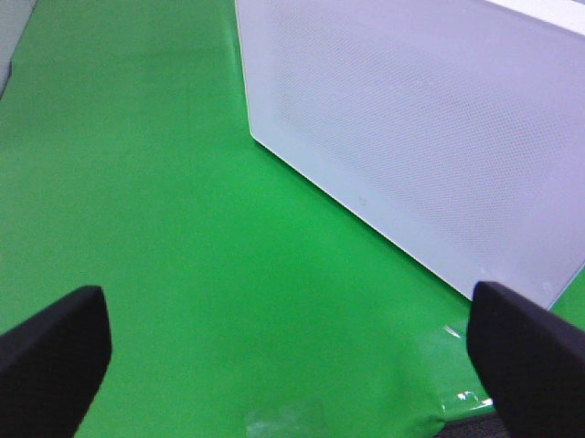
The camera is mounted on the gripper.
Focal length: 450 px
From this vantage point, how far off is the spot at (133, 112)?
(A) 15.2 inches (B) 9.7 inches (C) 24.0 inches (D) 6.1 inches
(C)
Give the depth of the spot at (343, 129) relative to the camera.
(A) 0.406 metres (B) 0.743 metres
(A)
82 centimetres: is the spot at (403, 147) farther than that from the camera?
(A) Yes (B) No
(B)
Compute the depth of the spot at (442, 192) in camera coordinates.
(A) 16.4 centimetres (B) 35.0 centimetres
(B)
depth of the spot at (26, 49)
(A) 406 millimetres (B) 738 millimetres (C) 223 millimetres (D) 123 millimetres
(B)
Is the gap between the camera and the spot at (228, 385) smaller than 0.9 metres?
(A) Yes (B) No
(A)
